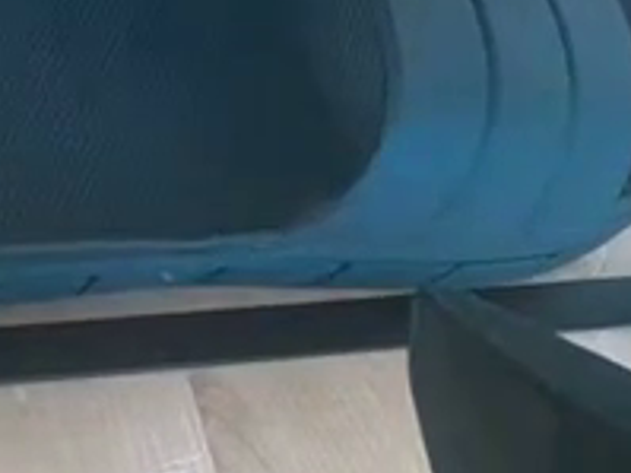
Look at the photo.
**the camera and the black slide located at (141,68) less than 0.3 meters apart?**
Yes.

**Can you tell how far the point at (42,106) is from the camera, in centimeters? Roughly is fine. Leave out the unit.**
19

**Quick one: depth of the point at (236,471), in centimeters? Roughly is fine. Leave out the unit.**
19

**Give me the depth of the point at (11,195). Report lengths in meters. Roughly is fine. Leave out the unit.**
0.17

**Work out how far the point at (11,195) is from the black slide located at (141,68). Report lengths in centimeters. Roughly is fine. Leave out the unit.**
4

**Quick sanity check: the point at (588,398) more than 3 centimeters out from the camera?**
Yes.

